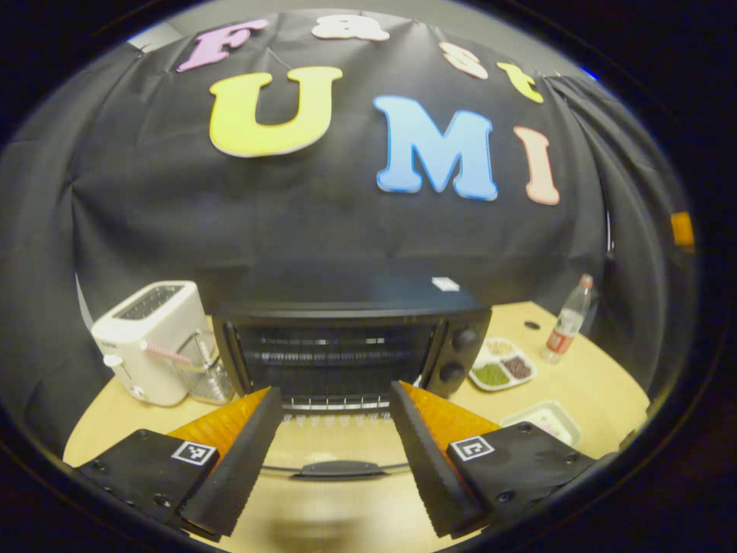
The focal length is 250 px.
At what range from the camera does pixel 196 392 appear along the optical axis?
0.952 ft

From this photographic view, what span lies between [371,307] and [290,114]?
530 millimetres

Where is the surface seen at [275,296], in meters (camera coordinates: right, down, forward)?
(-0.113, 0.028, 0.283)

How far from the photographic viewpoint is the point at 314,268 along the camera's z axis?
399 mm

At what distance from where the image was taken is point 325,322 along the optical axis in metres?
0.261

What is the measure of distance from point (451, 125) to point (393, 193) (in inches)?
11.49

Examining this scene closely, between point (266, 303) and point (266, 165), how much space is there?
15.42 inches

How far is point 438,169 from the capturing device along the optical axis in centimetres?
54.8

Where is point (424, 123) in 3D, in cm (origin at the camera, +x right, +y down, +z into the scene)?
(16.0, -43.6, 50.0)

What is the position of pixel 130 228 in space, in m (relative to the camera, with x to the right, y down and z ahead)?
(-0.640, -0.162, 0.421)

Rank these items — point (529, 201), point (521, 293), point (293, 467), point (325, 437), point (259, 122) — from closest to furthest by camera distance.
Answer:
point (293, 467) → point (325, 437) → point (259, 122) → point (529, 201) → point (521, 293)

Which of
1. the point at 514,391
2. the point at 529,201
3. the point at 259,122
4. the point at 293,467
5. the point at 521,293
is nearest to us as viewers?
the point at 293,467

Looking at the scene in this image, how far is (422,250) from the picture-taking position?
2.005ft

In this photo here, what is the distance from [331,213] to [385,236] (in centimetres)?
14.3

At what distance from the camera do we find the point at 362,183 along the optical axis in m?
0.526

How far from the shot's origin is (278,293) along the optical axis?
0.294 meters

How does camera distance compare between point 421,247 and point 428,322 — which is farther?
point 421,247

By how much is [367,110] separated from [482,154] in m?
0.333

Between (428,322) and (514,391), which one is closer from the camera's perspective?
(428,322)

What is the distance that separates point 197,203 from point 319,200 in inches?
11.74

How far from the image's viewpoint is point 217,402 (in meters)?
0.299

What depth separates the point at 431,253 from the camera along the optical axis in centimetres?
61.9
